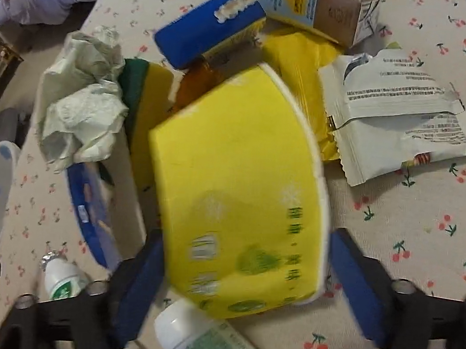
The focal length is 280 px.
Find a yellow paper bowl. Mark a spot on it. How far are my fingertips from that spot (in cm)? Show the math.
Where the fingertips would meet: pixel (253, 238), depth: about 12.9 cm
Yellow paper bowl: pixel (240, 187), depth: about 10.8 cm
Forward = object depth - fingertip depth = 10.8 - 12.9 = -2.1 cm
Right of the fingertips: about -0.5 cm
Down from the fingertips: about -2.6 cm
Total distance = sqrt(forward^2 + right^2 + down^2) = sqrt((-2.1)^2 + (-0.5)^2 + (-2.6)^2) = 3.4 cm
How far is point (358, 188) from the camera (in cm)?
15.2
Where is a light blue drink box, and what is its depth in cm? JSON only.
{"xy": [294, 0], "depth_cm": 16.3}
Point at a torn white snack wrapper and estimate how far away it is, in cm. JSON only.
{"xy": [401, 116], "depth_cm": 13.9}
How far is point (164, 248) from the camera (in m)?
0.102
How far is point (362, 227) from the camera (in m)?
0.144
